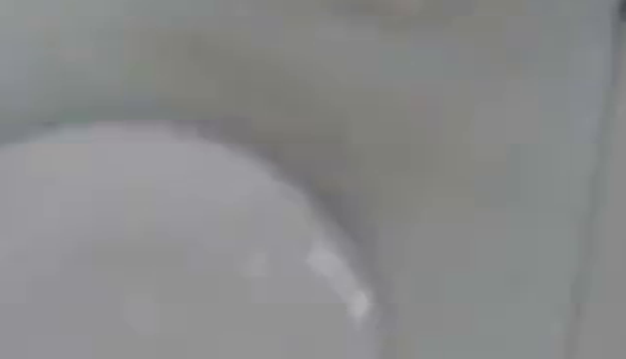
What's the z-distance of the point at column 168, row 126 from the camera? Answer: 381 mm
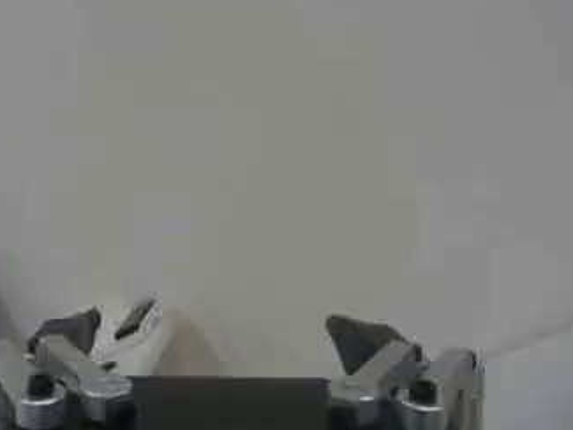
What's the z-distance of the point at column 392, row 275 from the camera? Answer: 736 mm
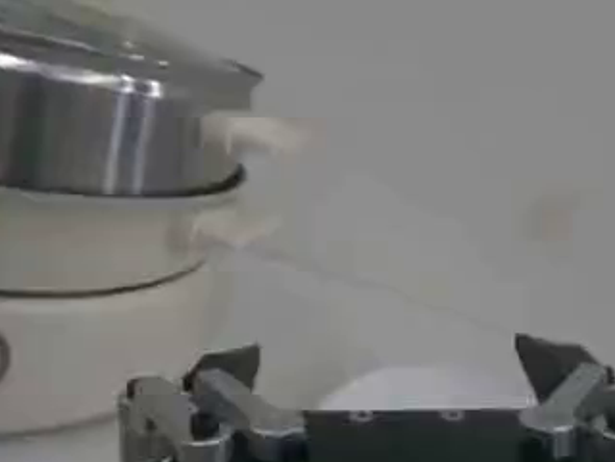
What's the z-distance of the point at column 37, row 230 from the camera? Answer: 336 mm
